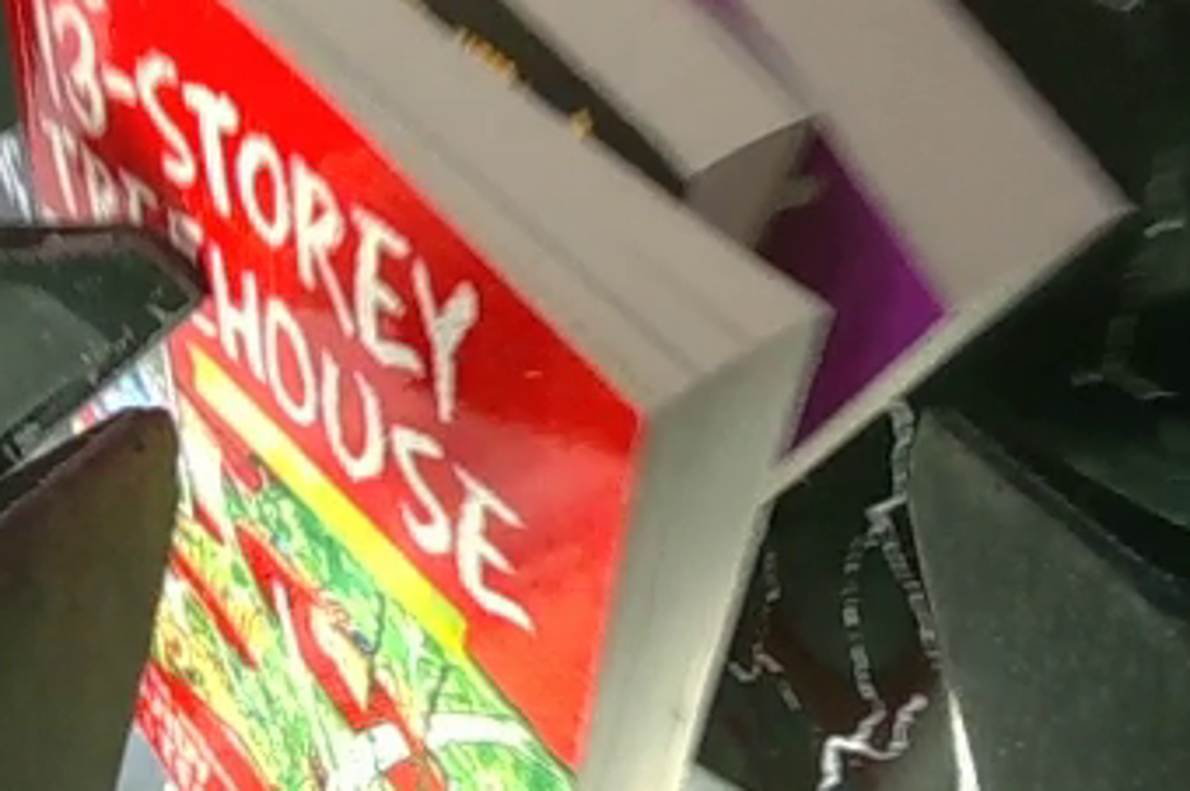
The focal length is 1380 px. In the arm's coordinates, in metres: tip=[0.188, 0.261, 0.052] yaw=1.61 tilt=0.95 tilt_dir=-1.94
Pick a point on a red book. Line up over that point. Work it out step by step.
Red book: pixel (484, 400)
Spot straight below the gripper: (540, 445)
Error right in the image ≈ 0.015 m, after correcting for the viewing angle (in raw pixels, the point is left of the landing spot)
Error up in the image ≈ 0.022 m
Image right, in the arm's axes = (cos(yaw), sin(yaw)) = (cos(1.61), sin(1.61)) = (-0.039, 0.999)
Image up, in the arm's axes = (-sin(yaw), cos(yaw)) = (-0.999, -0.039)
Move = error right × image right + error up × image up = 0.015 × (-0.039, 0.999) + 0.022 × (-0.999, -0.039) = (-0.023, 0.014) m
Target = tip + move = (0.188, 0.261) + (-0.023, 0.014) = (0.165, 0.275) m
Length of the move = √((-0.023)² + 0.014²) = 0.027 m
Lined up before the move (within 0.02 m)? 0.027 ≥ 0.02, so no
